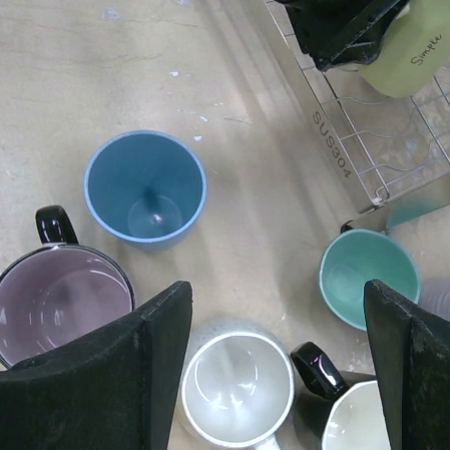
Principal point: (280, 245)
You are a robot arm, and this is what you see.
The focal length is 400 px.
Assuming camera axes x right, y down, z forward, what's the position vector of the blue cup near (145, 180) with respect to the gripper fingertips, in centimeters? -11.4, -7.1, 18.7
